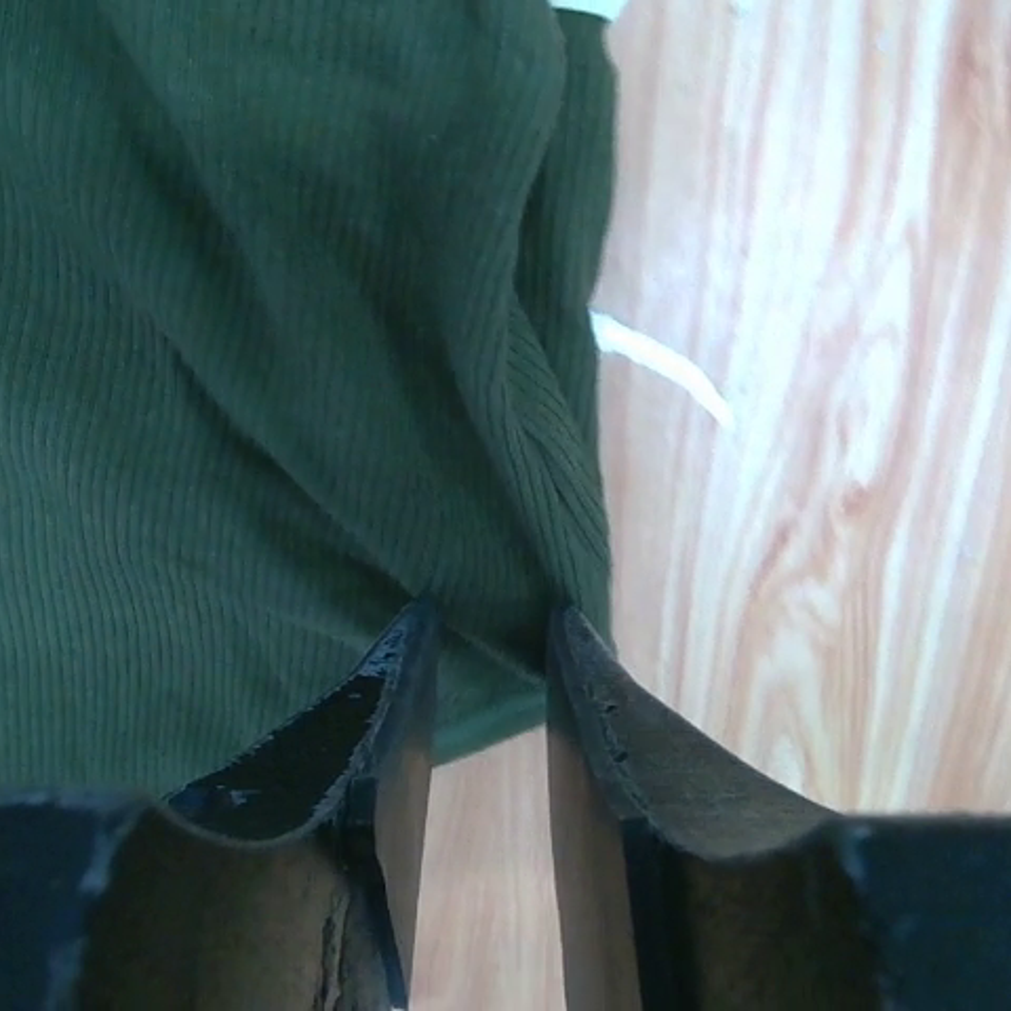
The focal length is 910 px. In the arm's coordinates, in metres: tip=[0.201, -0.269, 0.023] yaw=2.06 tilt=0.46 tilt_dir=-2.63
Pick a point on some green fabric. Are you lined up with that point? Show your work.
Green fabric: at (102, 348)
Where the gripper would land: (492, 614)
Offset right in the picture: about -0.060 m
Offset up in the picture: about 0.043 m
Picture right, in the arm's axes = (cos(yaw), sin(yaw)) = (cos(2.06), sin(2.06)) = (-0.470, 0.883)
Picture up, in the arm's axes = (-sin(yaw), cos(yaw)) = (-0.883, -0.470)
Move = offset right * picture right + offset up * picture up = -0.060 * (-0.470, 0.883) + 0.043 * (-0.883, -0.470) = (-0.010, -0.073) m
Goal = tip + move = (0.201, -0.269) + (-0.010, -0.073) = (0.191, -0.342) m
Length of the move = sqrt((-0.010)^2 + (-0.073)^2) = 0.074 m
Lined up (within 0.02 m)? 0.074 >= 0.02, so no
